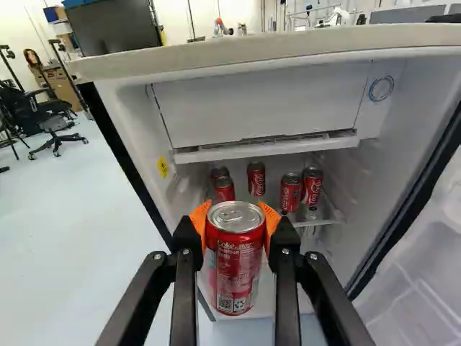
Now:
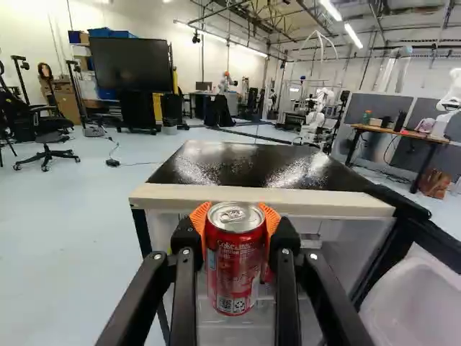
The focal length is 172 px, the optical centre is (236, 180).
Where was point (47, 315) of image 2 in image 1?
[79, 277]
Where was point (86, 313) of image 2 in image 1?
[116, 270]
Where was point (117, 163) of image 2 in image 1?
hidden
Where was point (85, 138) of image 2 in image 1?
[89, 121]
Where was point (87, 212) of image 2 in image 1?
[103, 185]
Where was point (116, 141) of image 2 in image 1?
hidden
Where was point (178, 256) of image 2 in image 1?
on the gripper
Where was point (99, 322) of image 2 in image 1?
[129, 276]
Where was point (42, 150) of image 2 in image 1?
[51, 137]
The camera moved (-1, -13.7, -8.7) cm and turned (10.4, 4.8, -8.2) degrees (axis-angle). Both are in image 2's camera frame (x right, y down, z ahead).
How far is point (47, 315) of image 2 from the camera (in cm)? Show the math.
In image 1: (79, 277)
Lens distortion: too large to triangulate
Estimated depth ≈ 73.1 cm
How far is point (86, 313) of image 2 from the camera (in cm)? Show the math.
In image 1: (116, 270)
Lens distortion: too large to triangulate
Estimated depth ≈ 76.2 cm
